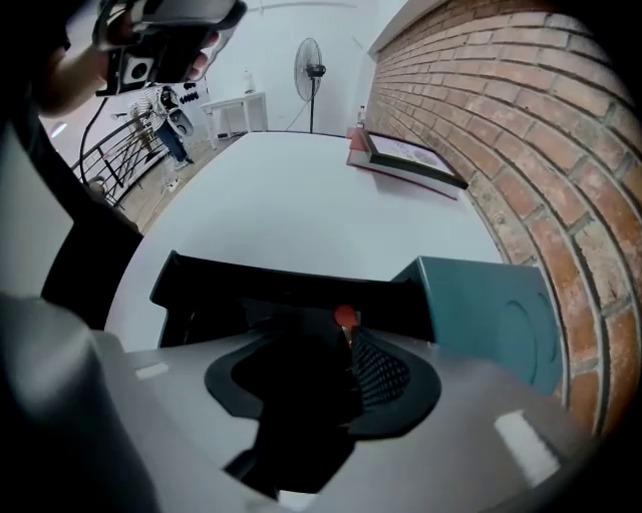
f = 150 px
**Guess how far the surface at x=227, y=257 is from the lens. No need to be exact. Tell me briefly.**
About 6 inches from the camera.

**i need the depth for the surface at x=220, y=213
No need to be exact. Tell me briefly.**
Somewhere near 7 inches.

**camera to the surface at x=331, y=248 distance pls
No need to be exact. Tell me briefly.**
The camera is 6 inches from the surface at x=331, y=248.

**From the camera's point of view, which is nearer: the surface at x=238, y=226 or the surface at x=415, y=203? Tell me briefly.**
Going with the surface at x=238, y=226.

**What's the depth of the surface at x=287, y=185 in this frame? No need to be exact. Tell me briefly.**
Roughly 9 inches from the viewpoint.

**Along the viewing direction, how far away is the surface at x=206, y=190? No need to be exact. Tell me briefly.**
The depth is 8 inches.

